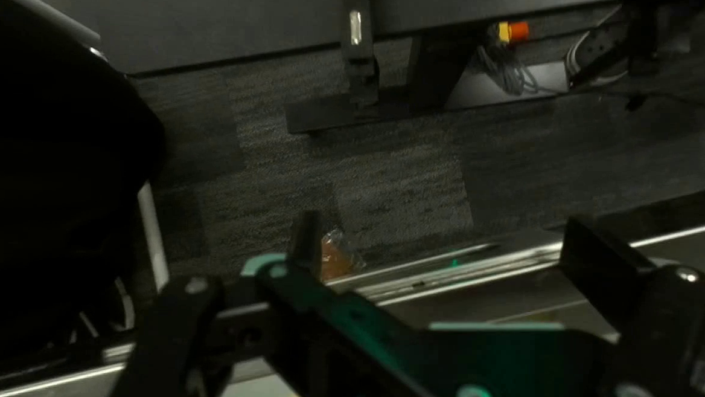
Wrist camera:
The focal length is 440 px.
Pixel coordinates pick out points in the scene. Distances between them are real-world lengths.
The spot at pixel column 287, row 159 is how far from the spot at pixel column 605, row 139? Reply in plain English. That's roughly 85.7 centimeters.
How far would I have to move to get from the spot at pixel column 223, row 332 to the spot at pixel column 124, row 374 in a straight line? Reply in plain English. I get 3.1 centimeters.
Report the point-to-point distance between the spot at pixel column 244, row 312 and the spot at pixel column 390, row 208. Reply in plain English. roughly 111.3 centimeters
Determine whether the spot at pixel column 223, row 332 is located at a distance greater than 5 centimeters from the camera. Yes.
